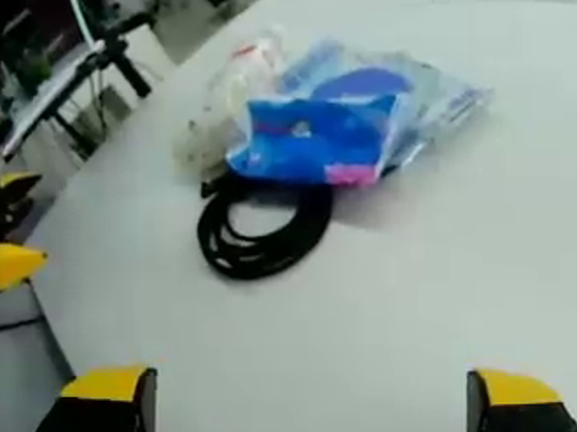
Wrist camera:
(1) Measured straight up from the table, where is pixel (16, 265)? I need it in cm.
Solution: 10.7 cm.
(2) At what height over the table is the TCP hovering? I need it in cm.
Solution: 5.6 cm.
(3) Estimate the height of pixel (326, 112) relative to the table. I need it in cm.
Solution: 3.8 cm.
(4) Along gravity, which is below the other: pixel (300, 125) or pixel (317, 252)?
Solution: Pixel (317, 252).
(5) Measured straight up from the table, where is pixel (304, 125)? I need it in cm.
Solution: 3.2 cm.
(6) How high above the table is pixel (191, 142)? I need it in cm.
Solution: 4.9 cm.
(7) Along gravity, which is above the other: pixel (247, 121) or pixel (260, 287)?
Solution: Pixel (247, 121).
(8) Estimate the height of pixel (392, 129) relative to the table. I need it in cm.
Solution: 3.8 cm.
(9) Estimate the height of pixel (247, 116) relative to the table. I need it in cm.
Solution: 4.9 cm.
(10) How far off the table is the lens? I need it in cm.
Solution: 17.9 cm.
